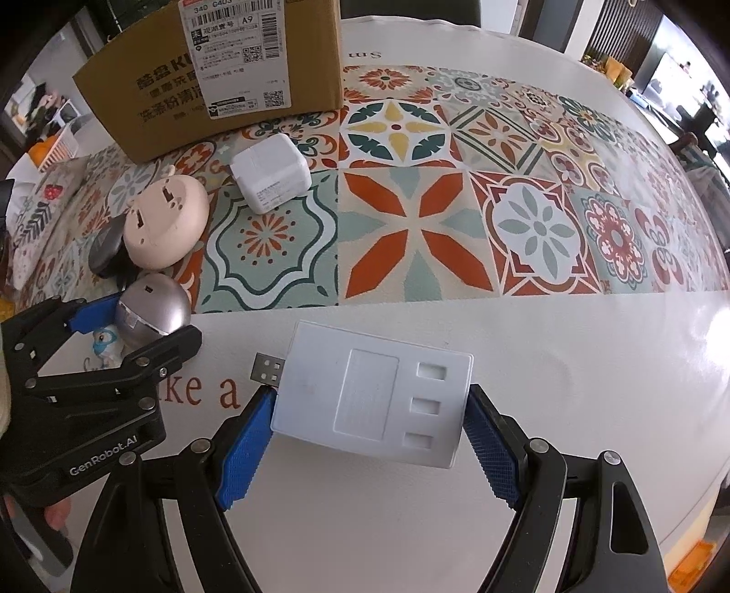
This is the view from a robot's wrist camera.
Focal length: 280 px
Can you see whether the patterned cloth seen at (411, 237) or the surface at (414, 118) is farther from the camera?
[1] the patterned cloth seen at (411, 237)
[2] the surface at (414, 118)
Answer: [2] the surface at (414, 118)
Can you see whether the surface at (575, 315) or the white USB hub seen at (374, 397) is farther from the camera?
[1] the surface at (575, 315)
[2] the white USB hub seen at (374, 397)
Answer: [1] the surface at (575, 315)
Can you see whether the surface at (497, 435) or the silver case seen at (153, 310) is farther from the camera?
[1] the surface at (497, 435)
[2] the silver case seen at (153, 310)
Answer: [2] the silver case seen at (153, 310)
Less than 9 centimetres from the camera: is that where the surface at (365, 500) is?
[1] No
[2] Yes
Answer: [1] No
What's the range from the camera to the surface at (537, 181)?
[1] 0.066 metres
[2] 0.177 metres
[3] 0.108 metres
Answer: [2] 0.177 metres
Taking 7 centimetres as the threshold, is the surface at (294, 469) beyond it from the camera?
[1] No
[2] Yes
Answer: [2] Yes
